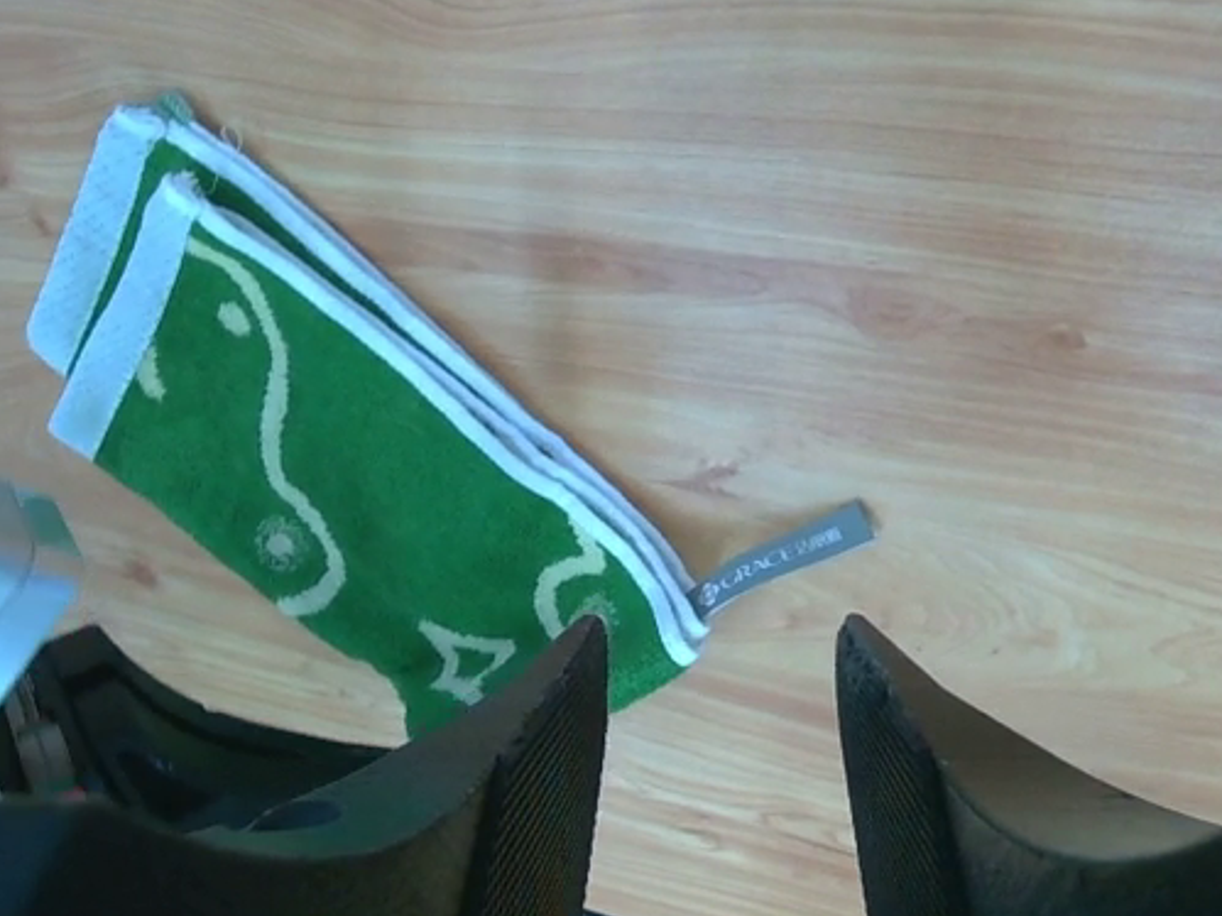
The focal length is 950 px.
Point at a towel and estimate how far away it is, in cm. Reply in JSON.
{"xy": [258, 380], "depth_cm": 31.7}
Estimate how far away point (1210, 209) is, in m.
0.224
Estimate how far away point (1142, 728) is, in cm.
28.3
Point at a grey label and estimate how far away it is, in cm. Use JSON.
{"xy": [841, 530], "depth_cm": 28.7}
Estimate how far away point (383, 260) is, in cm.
29.8
